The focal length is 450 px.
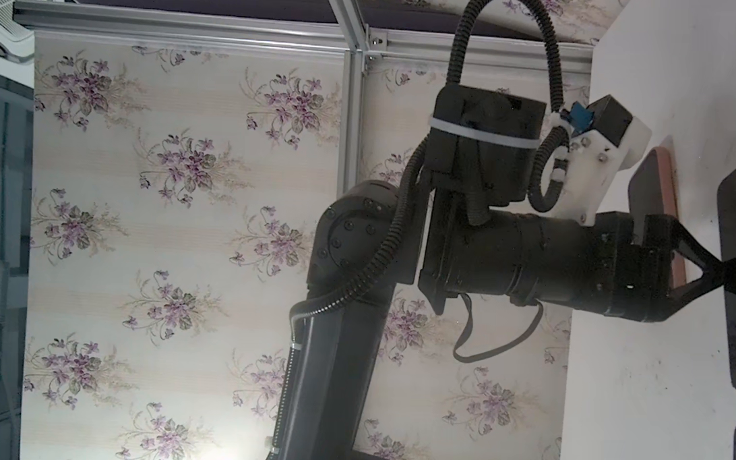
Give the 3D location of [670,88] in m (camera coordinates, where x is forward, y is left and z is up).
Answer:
(0.426, -0.302, 0.132)

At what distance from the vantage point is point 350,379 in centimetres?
32.2

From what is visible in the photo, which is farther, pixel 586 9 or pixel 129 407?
pixel 129 407

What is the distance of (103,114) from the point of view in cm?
88.0

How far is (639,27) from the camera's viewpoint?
0.52 metres

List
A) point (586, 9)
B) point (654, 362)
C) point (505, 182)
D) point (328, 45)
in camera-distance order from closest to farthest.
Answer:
point (505, 182)
point (654, 362)
point (586, 9)
point (328, 45)

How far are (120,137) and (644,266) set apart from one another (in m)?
0.86

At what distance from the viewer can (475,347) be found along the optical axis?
2.509 ft

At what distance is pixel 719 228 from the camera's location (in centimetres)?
32.0

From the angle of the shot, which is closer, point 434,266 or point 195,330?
point 434,266

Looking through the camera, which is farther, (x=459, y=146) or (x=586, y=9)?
(x=586, y=9)

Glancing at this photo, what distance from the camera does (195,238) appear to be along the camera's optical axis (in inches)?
33.47

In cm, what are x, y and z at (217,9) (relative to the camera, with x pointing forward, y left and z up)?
(85.1, 24.2, 33.9)

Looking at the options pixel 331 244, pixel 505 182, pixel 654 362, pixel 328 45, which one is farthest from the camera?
pixel 328 45

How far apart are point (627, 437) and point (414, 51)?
615mm

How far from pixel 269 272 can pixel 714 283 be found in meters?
0.68

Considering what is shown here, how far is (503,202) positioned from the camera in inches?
11.04

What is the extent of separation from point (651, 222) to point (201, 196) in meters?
0.74

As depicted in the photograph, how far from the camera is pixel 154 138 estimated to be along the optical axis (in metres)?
0.87

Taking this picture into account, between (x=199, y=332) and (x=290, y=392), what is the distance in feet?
1.82

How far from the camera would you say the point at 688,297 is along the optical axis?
28.0 centimetres

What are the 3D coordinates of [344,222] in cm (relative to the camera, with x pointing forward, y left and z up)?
(29.4, 1.2, 0.3)

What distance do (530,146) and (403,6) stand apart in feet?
1.98
